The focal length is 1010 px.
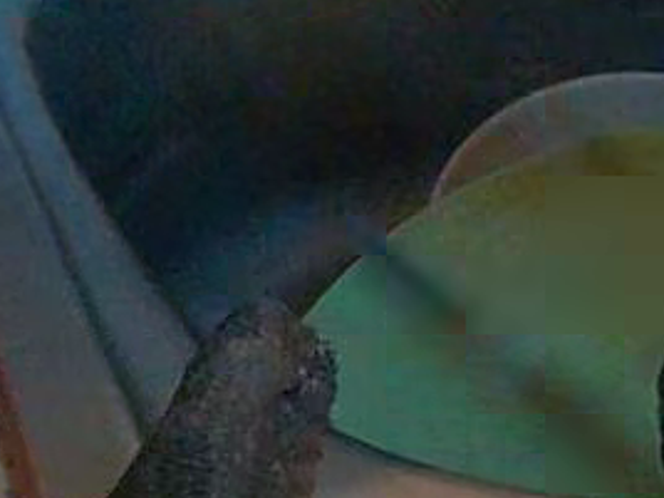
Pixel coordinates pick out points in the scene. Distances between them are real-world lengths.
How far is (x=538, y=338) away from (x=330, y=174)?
157mm

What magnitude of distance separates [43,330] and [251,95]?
0.864ft

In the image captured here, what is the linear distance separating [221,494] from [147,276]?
0.135 meters

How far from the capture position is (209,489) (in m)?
0.073

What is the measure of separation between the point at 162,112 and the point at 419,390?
0.153 m

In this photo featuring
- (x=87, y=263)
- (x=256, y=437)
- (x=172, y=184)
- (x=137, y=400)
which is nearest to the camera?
(x=256, y=437)

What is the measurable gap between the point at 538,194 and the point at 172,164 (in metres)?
0.150

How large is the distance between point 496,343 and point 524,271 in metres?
0.032

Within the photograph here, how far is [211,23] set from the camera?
414 mm

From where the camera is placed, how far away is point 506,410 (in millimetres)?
335

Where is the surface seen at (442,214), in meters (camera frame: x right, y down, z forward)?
(0.044, -0.013, 0.397)

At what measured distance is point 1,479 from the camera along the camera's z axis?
0.530 feet

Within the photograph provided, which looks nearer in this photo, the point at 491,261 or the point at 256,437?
the point at 256,437

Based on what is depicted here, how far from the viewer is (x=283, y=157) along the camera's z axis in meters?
0.455

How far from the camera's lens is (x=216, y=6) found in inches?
16.30

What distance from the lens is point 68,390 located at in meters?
0.174

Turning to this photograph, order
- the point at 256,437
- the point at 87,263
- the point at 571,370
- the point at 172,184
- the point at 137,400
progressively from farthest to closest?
the point at 172,184 > the point at 571,370 > the point at 87,263 > the point at 137,400 > the point at 256,437

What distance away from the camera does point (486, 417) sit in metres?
0.335

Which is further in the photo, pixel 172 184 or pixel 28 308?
pixel 172 184

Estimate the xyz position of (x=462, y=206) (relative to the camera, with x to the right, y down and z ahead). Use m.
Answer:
(0.051, -0.016, 0.396)

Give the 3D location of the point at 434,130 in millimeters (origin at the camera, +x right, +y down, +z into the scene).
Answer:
(50, -58, 493)

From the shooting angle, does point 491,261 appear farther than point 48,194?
Yes

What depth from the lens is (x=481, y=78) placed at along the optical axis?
497 mm
